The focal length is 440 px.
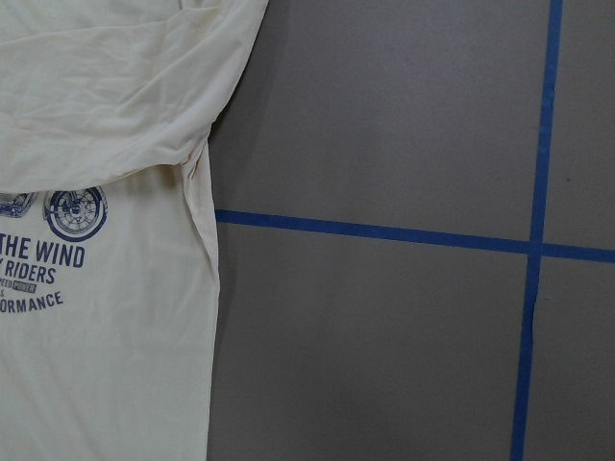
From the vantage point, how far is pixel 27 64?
1.196ft

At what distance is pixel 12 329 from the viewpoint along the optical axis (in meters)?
0.35

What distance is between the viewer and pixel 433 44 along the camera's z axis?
0.36 metres

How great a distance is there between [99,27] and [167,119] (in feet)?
0.34

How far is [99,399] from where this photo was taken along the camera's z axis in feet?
1.13

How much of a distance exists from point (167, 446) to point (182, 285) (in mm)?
125

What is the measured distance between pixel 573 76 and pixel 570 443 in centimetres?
28.7

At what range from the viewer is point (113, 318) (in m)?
0.35

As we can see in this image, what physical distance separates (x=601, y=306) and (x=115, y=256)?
1.248ft

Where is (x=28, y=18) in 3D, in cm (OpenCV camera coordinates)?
(-23.4, -17.6, 36.8)

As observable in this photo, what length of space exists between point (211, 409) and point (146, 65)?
0.28 meters

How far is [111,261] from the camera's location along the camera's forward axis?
0.35 m

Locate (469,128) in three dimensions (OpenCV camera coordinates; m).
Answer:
(0.128, -0.080, 0.354)

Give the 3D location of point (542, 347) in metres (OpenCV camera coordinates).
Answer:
(0.180, 0.091, 0.343)

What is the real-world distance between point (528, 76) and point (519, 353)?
0.721 feet

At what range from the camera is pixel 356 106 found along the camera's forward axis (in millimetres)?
358

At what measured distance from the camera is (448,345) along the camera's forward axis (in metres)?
0.34

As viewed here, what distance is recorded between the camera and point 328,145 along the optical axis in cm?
35.6
